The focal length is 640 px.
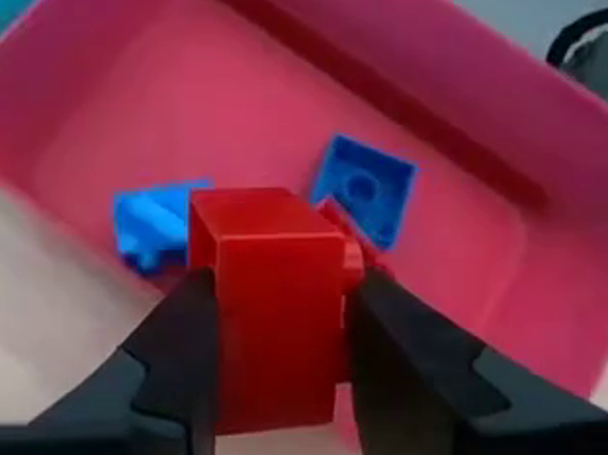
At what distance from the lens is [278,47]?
245mm

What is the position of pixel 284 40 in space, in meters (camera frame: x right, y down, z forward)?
(-0.008, -0.073, 0.243)

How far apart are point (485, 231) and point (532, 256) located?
0.02 meters

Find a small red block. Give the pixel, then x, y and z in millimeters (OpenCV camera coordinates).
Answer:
(262, 268), at (-6, 6, 89)

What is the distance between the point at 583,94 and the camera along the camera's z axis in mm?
192

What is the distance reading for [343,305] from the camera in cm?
9.9

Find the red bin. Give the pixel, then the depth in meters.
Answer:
(528,122), 0.212 meters

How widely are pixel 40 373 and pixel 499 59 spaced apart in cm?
17.6

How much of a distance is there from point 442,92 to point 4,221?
15.8cm

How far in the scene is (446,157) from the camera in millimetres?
249

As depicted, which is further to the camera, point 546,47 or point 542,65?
point 546,47

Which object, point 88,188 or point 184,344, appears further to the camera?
point 88,188

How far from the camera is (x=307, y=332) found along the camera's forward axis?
0.09m

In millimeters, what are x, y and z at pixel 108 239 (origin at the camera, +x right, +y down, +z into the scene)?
(-68, 4, 215)

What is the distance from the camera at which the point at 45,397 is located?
0.20 m

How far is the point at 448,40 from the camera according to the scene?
20.0 cm

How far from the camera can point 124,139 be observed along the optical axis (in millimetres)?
225

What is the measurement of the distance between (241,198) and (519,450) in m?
0.07
